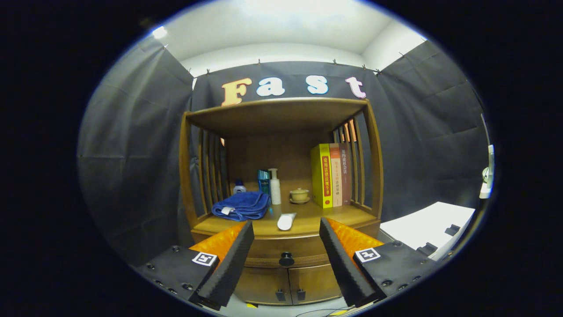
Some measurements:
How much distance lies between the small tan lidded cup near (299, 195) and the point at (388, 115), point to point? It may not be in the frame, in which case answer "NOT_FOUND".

124.9 cm.

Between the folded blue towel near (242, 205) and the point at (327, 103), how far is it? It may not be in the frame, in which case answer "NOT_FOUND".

45.7 cm.

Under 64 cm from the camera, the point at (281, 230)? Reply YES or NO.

YES.

